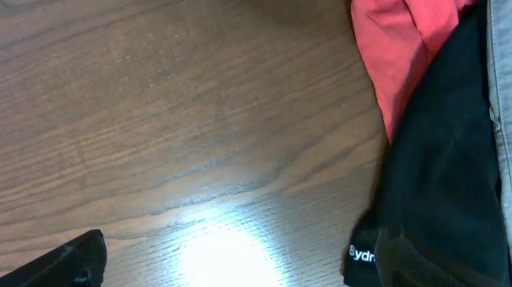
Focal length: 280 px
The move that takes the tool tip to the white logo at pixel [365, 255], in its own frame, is 4.6 inches to the right, 4.7 inches down and 4.6 inches forward.
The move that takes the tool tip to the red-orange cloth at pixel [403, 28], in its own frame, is 5.3 inches to the right, 2.8 inches up and 6.8 inches forward.
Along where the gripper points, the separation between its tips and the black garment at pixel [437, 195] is 4.9 inches.
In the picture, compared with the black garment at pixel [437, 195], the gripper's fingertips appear lower.
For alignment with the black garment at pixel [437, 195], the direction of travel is right.
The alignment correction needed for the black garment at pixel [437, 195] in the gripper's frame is 6.7 inches to the right and 2.3 inches down.
